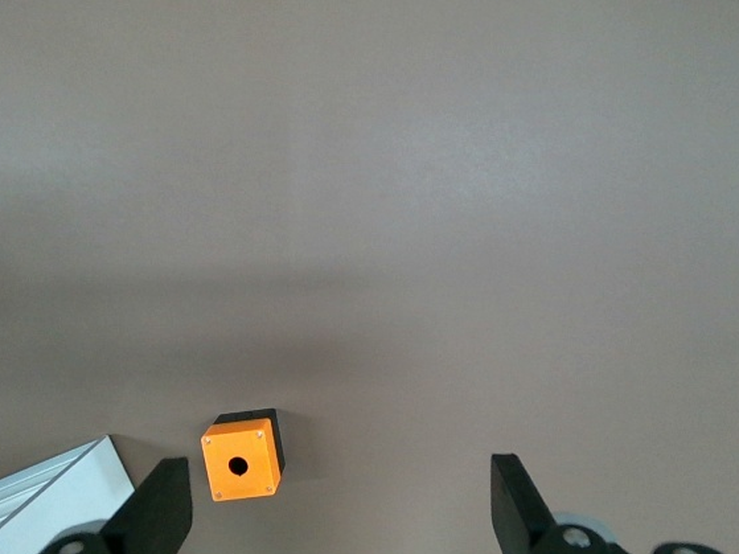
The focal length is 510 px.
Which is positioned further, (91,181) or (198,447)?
(198,447)

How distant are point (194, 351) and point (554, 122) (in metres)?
0.491

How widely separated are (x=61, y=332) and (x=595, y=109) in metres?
0.673

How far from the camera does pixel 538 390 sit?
605 mm

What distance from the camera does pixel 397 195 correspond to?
580 millimetres

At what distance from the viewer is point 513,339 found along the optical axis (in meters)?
0.598

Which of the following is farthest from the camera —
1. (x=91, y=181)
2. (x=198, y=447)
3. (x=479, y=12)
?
(x=198, y=447)

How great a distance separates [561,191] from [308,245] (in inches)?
11.53

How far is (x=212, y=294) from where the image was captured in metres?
0.603

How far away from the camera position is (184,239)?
1.955 feet

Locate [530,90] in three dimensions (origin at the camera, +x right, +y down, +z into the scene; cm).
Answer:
(17.8, -20.5, 55.9)

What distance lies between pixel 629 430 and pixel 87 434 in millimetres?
662

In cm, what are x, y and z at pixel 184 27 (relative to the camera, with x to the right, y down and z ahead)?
(-20.4, -27.6, 56.3)

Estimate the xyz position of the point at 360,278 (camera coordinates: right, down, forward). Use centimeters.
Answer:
(-1.0, 0.1, 59.4)

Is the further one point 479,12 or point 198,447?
point 198,447

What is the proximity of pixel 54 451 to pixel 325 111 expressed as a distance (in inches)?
20.94

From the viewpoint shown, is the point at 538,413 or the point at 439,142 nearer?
the point at 439,142

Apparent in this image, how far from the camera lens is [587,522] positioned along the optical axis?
0.625 meters

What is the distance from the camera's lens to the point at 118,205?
0.593 metres

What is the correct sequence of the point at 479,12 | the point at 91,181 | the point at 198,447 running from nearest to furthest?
the point at 479,12, the point at 91,181, the point at 198,447

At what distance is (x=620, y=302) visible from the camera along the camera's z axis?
587mm

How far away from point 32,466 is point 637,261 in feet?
2.539

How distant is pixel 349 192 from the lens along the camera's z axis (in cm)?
58.2
